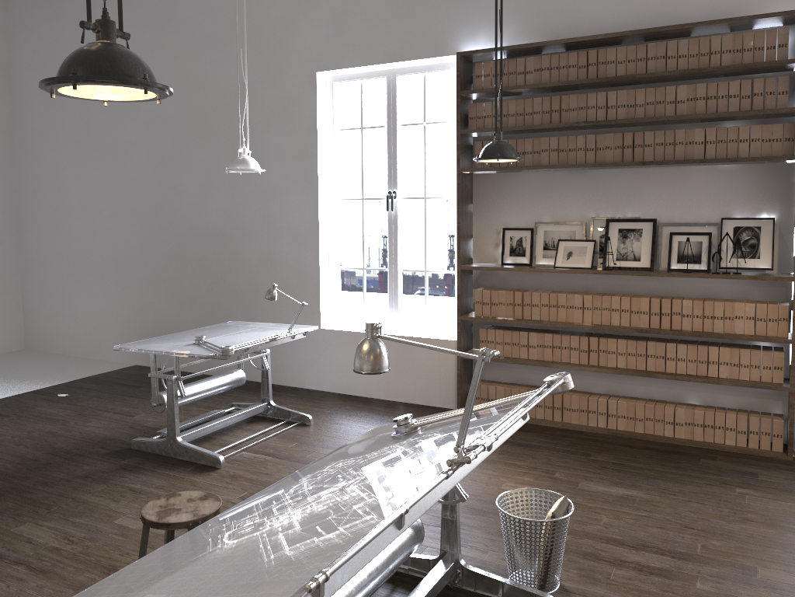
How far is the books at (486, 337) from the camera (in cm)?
583.3
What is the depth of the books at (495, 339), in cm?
579.9
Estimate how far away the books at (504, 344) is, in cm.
576.8
